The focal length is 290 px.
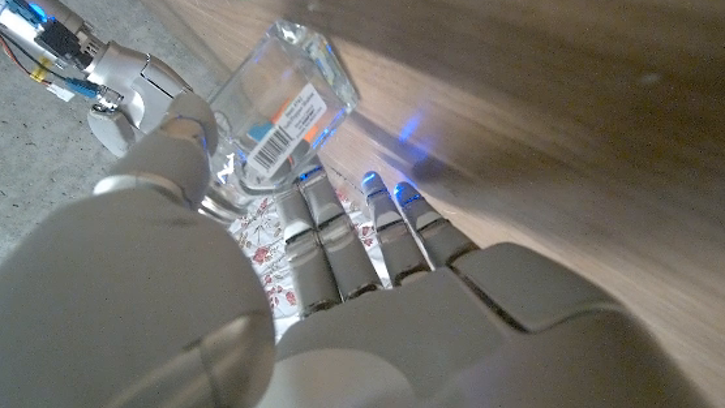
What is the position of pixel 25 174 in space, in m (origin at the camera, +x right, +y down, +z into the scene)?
(-0.816, -0.065, 0.702)

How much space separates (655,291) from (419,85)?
0.097 meters

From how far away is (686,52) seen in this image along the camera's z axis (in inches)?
1.72

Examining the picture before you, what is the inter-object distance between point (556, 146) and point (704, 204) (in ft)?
0.093

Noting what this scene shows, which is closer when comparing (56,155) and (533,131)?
(533,131)

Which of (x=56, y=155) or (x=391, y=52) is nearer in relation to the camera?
(x=391, y=52)

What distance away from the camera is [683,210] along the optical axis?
0.063 m

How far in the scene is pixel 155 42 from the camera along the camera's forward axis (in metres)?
0.764

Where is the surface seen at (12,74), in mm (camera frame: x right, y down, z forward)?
(-736, -248, 621)

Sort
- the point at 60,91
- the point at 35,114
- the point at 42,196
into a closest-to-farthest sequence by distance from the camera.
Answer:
the point at 60,91
the point at 35,114
the point at 42,196

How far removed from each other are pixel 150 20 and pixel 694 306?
3.286 ft

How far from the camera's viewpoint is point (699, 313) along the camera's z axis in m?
0.084

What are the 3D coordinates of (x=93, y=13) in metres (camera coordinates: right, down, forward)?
(-0.607, -0.392, 0.675)

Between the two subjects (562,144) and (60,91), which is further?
(60,91)

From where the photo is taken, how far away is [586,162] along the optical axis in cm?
7.3

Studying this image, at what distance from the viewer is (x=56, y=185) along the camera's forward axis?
29.60 inches

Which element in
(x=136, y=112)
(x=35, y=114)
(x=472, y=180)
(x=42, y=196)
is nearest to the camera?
(x=472, y=180)

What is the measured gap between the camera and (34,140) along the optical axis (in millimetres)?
686

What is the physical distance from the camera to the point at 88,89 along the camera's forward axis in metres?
0.347

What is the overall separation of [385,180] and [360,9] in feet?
0.546

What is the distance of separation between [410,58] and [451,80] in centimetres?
1.6

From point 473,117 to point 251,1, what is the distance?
138 millimetres

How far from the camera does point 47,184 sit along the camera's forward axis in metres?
0.738
